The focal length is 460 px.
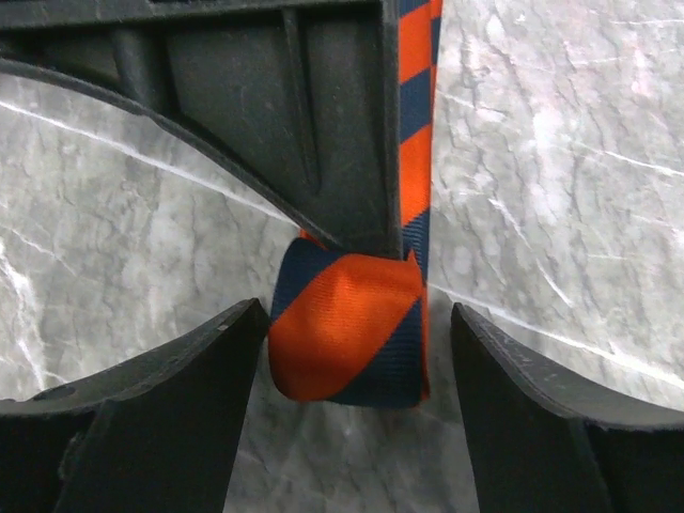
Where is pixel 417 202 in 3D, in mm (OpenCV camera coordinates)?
(24, -17, 145)

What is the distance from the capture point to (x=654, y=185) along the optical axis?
163mm

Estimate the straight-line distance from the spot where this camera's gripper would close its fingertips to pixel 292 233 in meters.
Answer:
0.04

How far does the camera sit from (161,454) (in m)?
0.08

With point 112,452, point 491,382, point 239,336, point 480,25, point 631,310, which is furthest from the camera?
point 480,25

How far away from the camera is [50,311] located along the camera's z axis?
0.16 metres

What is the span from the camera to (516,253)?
158 mm

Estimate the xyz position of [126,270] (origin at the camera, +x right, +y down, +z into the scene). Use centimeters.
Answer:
(-7.4, 0.5, 16.4)

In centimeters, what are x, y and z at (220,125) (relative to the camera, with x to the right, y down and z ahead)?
(-2.9, -3.1, 11.2)

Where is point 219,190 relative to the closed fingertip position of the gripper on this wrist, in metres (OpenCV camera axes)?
(-0.049, -0.042, 0.023)

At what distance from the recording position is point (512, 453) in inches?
3.25

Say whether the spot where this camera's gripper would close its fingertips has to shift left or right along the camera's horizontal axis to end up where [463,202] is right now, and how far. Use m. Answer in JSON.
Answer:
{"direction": "right", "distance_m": 0.040}

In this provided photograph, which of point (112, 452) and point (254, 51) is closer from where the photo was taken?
point (112, 452)

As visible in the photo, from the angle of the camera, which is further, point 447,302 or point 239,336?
point 447,302

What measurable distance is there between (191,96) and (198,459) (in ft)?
0.27

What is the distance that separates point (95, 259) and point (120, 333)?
2.9cm

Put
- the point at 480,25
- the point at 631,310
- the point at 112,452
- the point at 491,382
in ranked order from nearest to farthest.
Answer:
1. the point at 112,452
2. the point at 491,382
3. the point at 631,310
4. the point at 480,25

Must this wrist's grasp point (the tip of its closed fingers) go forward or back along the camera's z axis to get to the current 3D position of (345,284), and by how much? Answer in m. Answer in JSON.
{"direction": "back", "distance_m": 0.035}

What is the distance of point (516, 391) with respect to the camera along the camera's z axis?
0.08m

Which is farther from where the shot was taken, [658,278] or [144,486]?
[658,278]

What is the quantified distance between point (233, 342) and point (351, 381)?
0.03 m

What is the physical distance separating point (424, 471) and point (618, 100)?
0.16 meters

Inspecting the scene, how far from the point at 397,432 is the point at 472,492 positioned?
0.03 metres

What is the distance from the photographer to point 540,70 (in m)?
0.18

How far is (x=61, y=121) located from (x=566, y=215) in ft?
0.64

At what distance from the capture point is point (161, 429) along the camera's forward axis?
0.271ft

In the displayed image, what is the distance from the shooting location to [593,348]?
146mm
